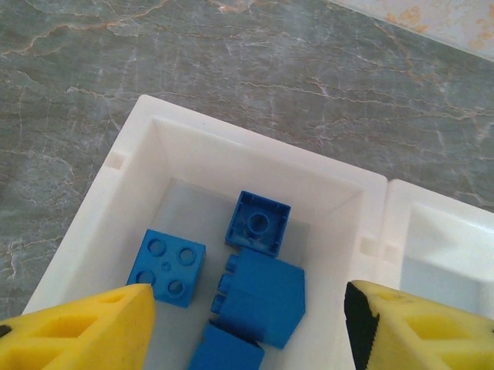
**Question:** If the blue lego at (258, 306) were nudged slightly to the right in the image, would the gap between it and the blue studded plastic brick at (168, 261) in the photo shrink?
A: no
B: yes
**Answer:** A

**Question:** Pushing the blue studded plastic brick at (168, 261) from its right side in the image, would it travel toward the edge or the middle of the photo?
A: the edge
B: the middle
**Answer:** A

